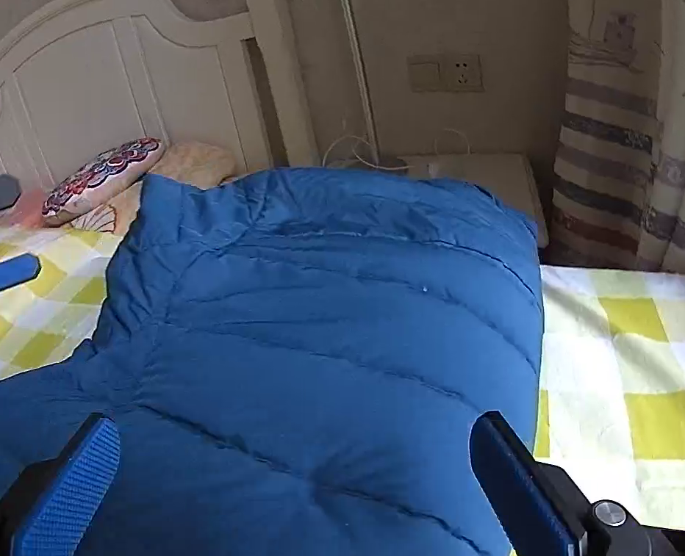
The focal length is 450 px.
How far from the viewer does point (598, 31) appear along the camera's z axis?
0.512 m

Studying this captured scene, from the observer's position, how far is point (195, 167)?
3.588ft

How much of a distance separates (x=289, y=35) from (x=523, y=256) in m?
0.894

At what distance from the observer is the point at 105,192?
0.981 metres

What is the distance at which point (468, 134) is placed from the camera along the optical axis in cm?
97.9

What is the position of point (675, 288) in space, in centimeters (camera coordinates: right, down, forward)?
(30.8, 0.5, 33.5)

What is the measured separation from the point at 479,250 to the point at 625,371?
148 mm

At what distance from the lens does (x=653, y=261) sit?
1.114ft

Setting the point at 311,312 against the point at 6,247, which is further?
the point at 6,247

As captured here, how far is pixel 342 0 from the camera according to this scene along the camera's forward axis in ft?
2.841

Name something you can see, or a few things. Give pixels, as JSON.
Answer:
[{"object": "blue puffer jacket", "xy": [292, 398]}]

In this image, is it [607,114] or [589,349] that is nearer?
[589,349]

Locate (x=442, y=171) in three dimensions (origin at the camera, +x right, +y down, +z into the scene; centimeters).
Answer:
(22.2, -23.4, 96.9)

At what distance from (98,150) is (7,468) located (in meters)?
1.314

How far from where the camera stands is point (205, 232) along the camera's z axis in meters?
0.276

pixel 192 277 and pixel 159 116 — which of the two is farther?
pixel 159 116

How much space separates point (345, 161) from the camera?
1.075 metres

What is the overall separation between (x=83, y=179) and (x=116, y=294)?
921 mm
